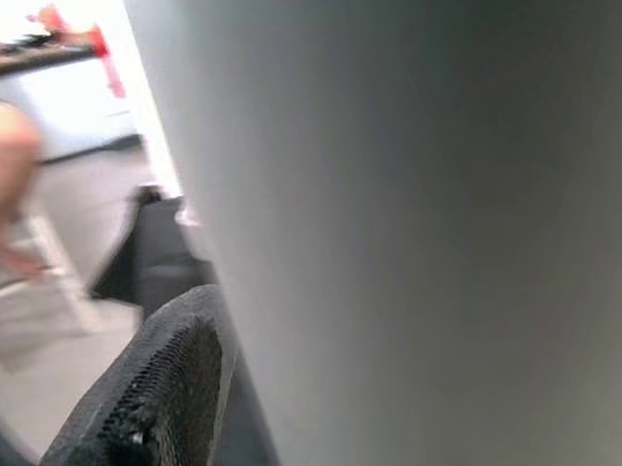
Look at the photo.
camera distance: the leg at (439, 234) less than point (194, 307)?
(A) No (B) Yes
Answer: B
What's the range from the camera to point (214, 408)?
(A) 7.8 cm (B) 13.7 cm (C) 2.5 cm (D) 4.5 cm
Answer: A
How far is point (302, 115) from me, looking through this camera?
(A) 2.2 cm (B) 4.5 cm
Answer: B
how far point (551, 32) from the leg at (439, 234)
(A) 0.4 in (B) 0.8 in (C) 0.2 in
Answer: B
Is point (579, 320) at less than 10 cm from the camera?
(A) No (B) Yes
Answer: B
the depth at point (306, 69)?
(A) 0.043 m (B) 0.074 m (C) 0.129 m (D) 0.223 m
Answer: A
